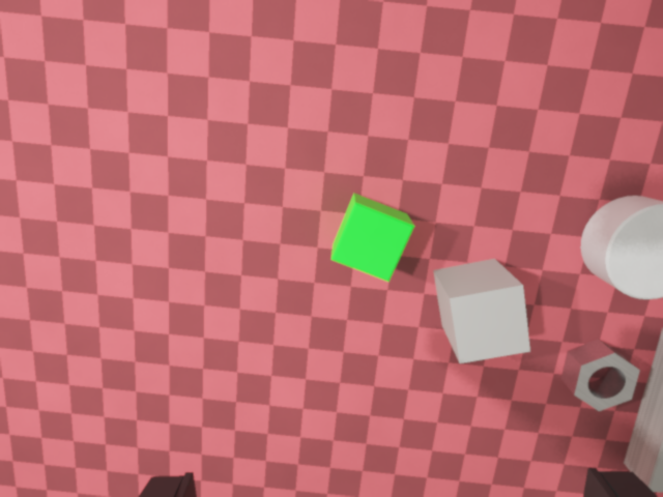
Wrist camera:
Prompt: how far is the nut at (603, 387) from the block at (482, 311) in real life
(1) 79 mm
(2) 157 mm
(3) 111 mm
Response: (3) 111 mm

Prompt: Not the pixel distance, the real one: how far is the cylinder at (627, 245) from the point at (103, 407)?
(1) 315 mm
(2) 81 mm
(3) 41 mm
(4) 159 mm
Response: (1) 315 mm

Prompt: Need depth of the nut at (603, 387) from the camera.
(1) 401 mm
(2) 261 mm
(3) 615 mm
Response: (2) 261 mm

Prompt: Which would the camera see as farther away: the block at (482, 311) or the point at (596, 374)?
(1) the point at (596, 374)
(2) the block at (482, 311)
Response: (1) the point at (596, 374)

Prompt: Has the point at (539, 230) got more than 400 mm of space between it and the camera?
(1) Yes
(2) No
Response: (2) No

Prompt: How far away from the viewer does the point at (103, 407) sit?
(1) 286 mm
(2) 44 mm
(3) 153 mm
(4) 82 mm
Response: (1) 286 mm

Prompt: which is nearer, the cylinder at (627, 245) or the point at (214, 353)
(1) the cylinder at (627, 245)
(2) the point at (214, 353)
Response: (1) the cylinder at (627, 245)

